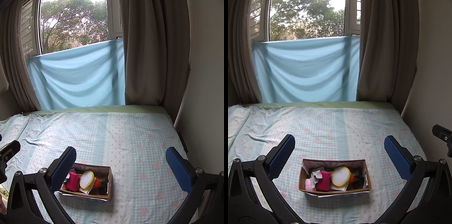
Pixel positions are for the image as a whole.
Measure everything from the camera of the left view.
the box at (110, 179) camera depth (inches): 17.3
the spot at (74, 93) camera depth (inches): 48.5
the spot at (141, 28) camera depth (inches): 23.3
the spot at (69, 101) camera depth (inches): 51.3
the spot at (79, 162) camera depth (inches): 23.6
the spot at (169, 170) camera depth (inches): 18.6
